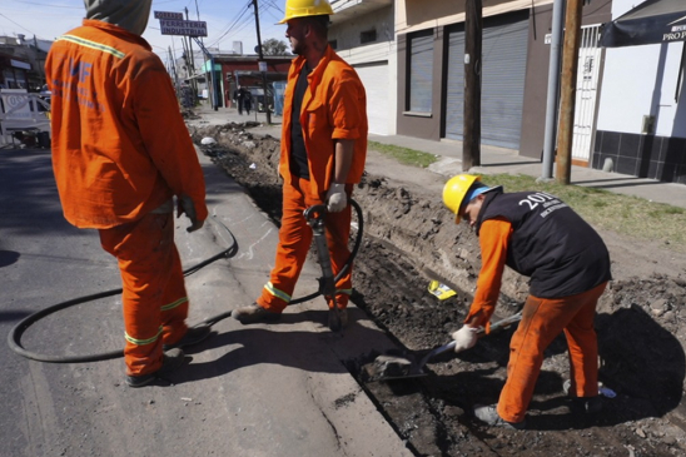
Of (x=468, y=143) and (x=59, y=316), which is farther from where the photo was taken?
(x=468, y=143)

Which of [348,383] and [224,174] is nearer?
[348,383]

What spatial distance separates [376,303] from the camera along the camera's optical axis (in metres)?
4.59

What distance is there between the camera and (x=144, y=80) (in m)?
2.39

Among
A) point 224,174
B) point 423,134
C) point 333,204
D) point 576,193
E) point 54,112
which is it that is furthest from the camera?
point 423,134

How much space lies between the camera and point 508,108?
37.9ft

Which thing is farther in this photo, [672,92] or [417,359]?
[672,92]

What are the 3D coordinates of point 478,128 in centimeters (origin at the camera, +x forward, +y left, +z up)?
(946, -260, 191)

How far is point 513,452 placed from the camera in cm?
276

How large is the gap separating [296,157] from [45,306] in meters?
2.19

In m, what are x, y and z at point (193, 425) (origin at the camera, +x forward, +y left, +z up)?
(2.49, 0.74, -0.98)

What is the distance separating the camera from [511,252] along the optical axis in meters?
2.71

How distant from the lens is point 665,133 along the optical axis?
7707 millimetres

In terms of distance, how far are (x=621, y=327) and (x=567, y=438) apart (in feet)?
4.20

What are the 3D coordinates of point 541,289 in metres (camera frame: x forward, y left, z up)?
(2.58, -1.06, -0.33)

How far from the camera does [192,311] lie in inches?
150

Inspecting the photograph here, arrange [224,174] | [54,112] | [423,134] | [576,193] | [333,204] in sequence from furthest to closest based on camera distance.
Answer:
[423,134]
[224,174]
[576,193]
[333,204]
[54,112]

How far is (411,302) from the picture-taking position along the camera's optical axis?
184 inches

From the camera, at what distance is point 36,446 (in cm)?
235

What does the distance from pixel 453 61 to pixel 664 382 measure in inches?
462

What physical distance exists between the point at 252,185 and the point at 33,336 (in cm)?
621

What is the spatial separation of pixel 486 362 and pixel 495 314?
33.7 inches

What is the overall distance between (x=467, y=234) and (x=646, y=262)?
178 centimetres
